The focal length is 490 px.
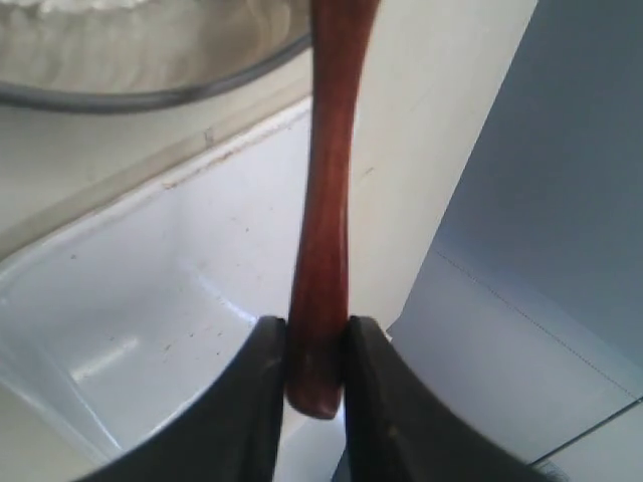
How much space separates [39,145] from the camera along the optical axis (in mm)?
150

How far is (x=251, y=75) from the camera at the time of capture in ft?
0.336

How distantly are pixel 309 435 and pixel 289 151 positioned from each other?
25.10 inches

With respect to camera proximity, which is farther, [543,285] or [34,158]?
[543,285]

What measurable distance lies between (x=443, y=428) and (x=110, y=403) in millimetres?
245

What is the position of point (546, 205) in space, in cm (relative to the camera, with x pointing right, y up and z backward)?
(33.9, 2.2, -75.0)

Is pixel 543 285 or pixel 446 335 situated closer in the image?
pixel 543 285

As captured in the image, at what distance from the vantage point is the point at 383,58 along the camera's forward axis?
264 millimetres

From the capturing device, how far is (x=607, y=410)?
36.97 inches

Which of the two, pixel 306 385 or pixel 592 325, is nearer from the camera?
pixel 306 385

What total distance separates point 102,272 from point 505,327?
37.02 inches

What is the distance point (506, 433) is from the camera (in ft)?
4.111

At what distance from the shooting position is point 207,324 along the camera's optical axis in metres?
0.295

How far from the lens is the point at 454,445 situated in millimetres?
69

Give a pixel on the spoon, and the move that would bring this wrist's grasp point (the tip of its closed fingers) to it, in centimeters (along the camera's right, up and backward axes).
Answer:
[326,192], offset (0.2, 3.8, 2.1)

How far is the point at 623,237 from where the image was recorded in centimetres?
69.1

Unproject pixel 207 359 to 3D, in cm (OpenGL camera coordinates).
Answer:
(-7.4, -9.2, -32.6)

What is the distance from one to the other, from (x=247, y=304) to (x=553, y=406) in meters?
0.973
